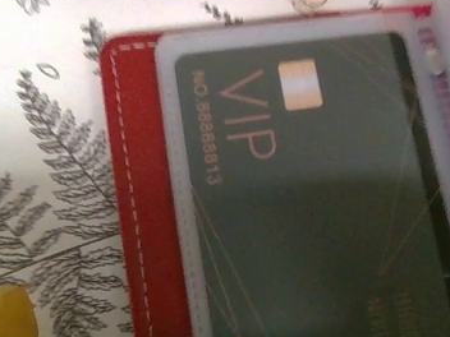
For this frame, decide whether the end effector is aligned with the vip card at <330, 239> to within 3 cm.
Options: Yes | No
Yes
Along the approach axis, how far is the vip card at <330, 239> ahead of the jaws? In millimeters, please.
14 mm
